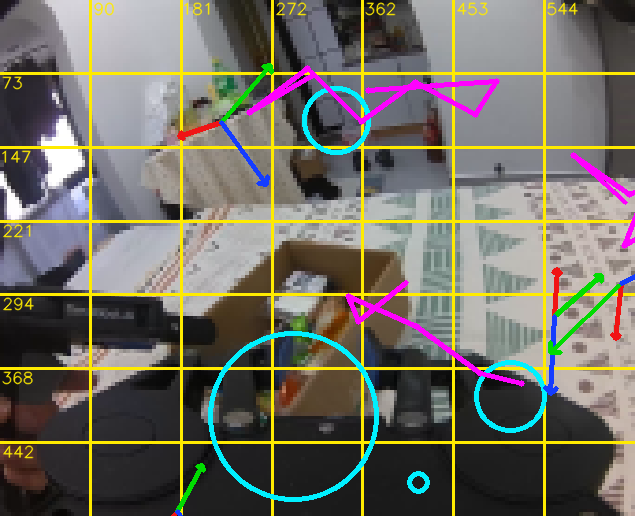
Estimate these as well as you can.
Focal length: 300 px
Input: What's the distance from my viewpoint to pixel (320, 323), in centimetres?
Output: About 27.6 centimeters.
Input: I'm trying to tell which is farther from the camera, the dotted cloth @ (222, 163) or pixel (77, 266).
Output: Pixel (77, 266).
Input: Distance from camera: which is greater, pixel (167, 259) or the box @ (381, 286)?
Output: Pixel (167, 259).
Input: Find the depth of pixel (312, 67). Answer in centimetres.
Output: About 276.5 centimeters.
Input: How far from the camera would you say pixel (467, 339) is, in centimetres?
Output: About 27.6 centimeters.
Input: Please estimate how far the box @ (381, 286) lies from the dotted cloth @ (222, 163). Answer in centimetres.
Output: About 78.8 centimeters.
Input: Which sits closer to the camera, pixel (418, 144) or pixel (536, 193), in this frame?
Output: Pixel (536, 193).
